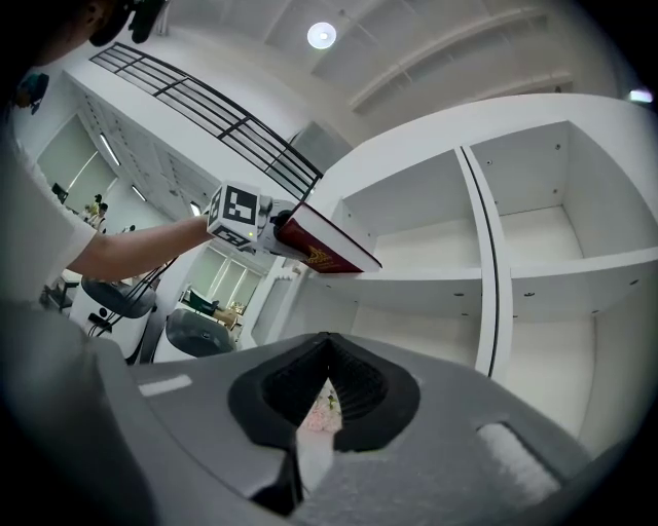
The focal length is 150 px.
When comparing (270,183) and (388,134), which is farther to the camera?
(270,183)

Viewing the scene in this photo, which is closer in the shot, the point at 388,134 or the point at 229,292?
the point at 388,134

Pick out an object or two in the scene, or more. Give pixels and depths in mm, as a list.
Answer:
- book [324, 248]: 281 mm

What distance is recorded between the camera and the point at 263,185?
5.734ft

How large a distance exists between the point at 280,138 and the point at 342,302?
271.9 cm

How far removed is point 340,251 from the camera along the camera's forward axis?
285 mm

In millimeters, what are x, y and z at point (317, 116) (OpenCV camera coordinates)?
(-248, -2913, 2473)

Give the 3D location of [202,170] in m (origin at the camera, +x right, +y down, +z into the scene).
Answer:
(-1.475, -1.049, 1.347)

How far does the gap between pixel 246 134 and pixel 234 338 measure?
8.671 feet

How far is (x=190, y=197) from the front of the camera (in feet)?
7.67

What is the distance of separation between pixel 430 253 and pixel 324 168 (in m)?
3.35

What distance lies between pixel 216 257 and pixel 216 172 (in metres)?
4.72

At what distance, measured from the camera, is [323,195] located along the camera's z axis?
5.490 feet

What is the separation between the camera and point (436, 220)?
45.3 cm

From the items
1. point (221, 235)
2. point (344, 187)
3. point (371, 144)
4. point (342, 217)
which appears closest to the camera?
point (221, 235)

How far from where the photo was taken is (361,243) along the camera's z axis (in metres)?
0.60

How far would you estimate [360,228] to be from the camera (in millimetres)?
601

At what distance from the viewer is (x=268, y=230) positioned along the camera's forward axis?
11.07 inches
